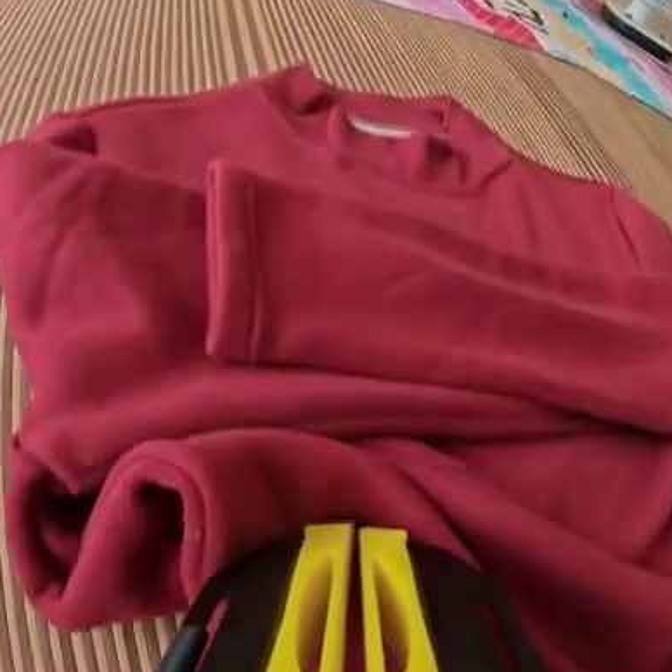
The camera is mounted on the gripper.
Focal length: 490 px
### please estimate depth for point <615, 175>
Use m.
The camera is 0.489 meters from point <615, 175>.

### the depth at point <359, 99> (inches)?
About 15.0 inches from the camera.

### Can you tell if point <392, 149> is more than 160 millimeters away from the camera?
Yes

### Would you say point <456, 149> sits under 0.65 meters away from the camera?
Yes

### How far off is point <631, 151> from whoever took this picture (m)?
Its depth is about 0.557 meters.

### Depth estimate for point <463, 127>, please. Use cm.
38.9 centimeters.

